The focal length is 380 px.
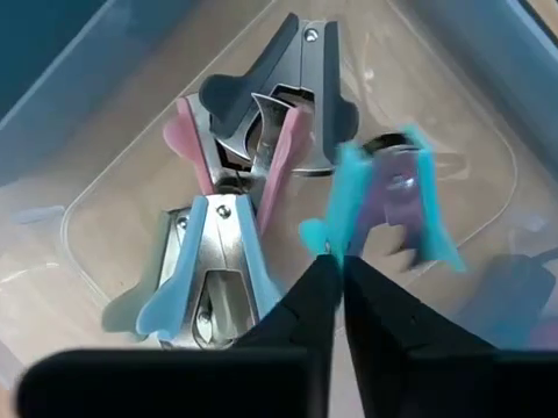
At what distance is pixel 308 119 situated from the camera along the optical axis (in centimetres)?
12.4

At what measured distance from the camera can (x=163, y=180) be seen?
0.163 metres

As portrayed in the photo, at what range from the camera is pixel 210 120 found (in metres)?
0.127

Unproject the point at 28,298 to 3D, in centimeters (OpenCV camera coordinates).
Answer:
(-11.8, 4.3, 18.6)

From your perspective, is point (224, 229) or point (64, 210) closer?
point (224, 229)

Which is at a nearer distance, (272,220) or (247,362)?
(247,362)

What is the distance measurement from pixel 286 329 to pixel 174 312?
0.247 ft

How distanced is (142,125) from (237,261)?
73 mm

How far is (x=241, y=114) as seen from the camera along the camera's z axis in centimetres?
12.6

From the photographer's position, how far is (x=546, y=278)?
0.129 meters

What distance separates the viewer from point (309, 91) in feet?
0.415

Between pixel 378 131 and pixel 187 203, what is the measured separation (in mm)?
83

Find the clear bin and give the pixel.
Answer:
(481, 128)

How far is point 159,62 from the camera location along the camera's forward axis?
15.2cm

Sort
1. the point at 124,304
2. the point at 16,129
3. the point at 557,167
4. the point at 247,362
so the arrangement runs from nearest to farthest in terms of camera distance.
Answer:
1. the point at 247,362
2. the point at 557,167
3. the point at 124,304
4. the point at 16,129

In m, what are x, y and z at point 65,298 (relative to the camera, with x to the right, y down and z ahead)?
(-0.099, 0.042, 0.182)

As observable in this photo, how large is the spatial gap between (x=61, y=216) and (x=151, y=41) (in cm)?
8.7

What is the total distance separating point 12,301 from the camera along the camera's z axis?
188 mm
